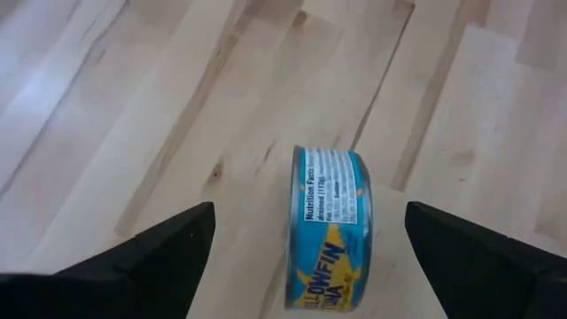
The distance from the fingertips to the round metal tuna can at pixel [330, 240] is 1.7 centimeters.
